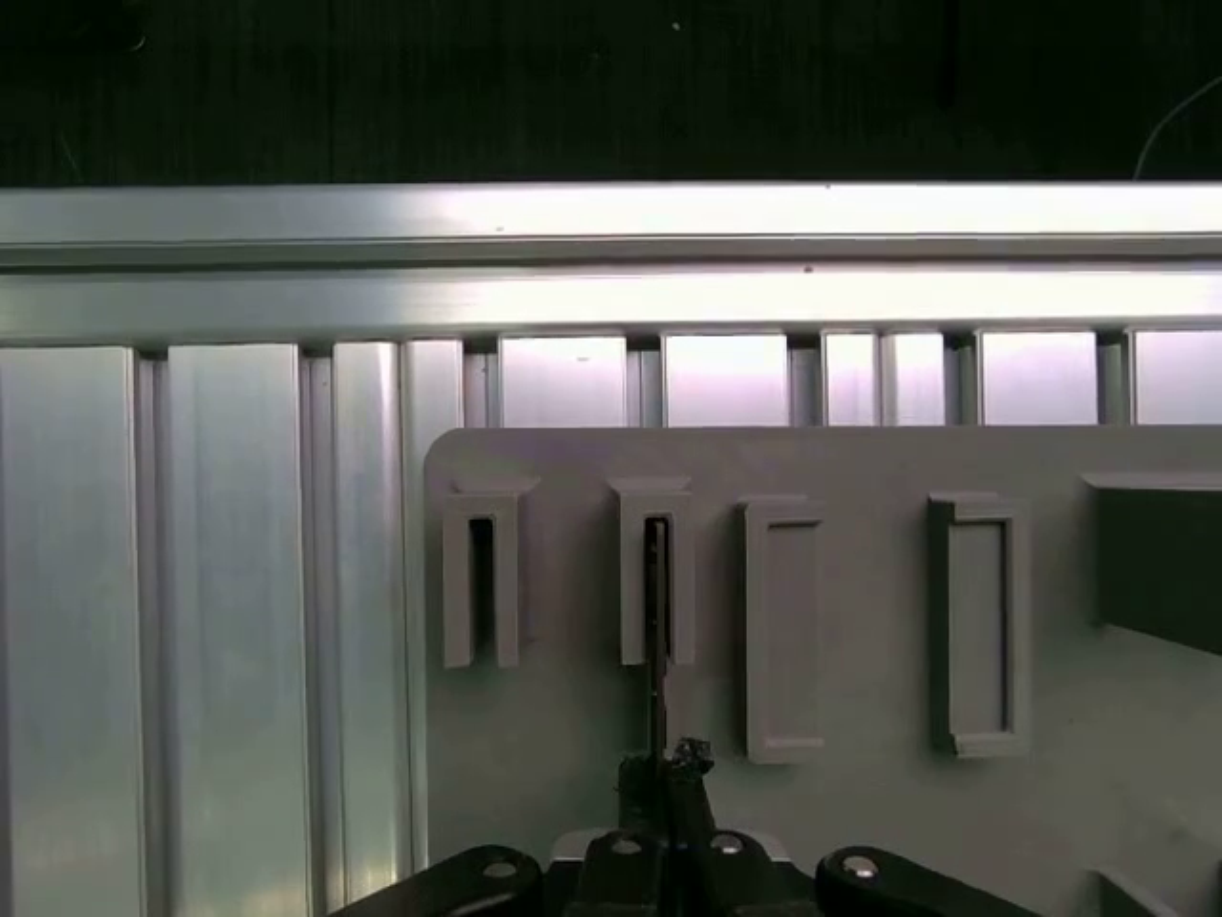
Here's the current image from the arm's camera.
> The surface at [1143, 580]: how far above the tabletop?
0.9 inches.
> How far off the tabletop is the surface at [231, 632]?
0.0 inches.
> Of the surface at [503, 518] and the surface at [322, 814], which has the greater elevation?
The surface at [503, 518].
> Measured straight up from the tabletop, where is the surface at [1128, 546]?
0.7 inches.
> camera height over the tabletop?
7.2 inches.
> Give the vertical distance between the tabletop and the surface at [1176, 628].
1.3 inches.
